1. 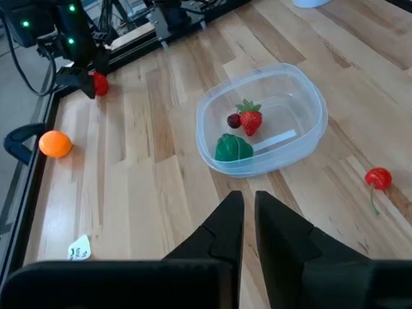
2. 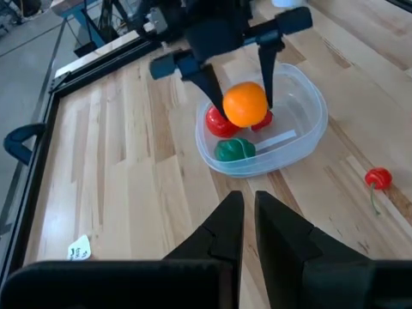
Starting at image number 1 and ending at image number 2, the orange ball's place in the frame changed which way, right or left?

right

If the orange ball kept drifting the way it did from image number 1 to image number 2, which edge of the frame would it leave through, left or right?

right

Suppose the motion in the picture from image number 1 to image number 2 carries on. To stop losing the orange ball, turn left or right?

right

